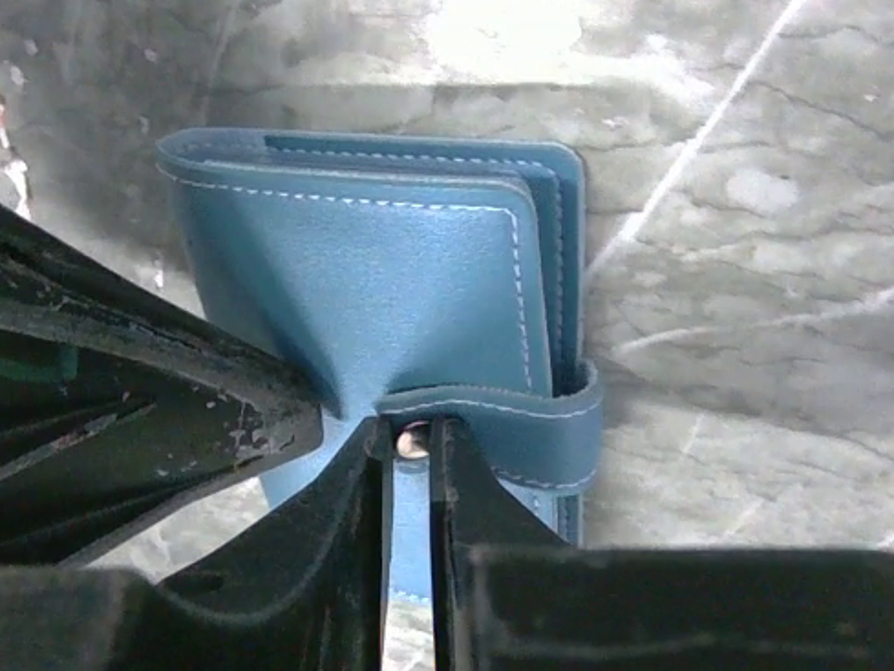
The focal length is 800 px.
distance from fingertips to the wallet at (386, 247)	3.8 cm.
